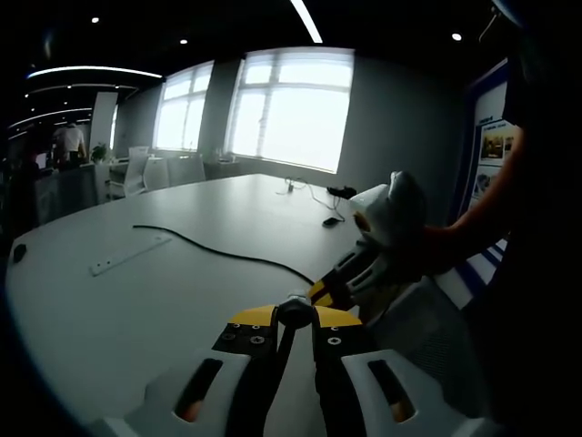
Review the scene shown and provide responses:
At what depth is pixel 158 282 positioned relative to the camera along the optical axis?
0.343m

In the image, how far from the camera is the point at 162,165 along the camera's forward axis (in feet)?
9.228

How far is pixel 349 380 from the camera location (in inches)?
1.79

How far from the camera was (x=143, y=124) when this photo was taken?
12.402 feet

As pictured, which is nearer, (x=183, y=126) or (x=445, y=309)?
(x=445, y=309)

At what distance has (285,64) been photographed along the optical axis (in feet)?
7.257

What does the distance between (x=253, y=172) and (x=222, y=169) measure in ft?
1.556

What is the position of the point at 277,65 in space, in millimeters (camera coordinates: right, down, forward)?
(-262, -2410, 2266)

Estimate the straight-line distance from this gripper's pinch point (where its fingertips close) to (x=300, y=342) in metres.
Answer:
0.240

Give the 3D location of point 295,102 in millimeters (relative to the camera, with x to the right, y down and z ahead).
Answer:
(6, -1641, 2322)

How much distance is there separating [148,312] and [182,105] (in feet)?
15.320

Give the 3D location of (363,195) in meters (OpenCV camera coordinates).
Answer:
(0.077, -0.028, 0.206)

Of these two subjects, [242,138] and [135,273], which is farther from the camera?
[242,138]

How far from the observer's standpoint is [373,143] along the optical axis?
6.448 ft

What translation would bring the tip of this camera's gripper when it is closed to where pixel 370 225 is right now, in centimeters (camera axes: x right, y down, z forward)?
(7.6, -5.3, 7.6)

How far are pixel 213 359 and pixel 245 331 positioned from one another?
0.026m

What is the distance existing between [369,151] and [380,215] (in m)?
2.143

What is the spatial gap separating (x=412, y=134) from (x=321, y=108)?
1.195 m

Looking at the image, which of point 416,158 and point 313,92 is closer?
point 416,158

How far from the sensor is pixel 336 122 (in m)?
2.174

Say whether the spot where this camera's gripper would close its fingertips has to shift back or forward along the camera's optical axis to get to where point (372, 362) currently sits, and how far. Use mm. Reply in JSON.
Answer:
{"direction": "back", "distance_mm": 63}

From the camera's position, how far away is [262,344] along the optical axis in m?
0.069

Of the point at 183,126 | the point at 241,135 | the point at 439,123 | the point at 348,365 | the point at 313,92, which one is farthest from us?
the point at 183,126

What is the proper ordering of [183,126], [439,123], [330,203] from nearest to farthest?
[330,203] < [439,123] < [183,126]

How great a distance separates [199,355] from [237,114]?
11.055ft

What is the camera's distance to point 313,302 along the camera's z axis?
0.229 m

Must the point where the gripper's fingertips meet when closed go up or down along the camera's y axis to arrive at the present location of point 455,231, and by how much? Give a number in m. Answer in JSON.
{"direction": "up", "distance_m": 0.044}
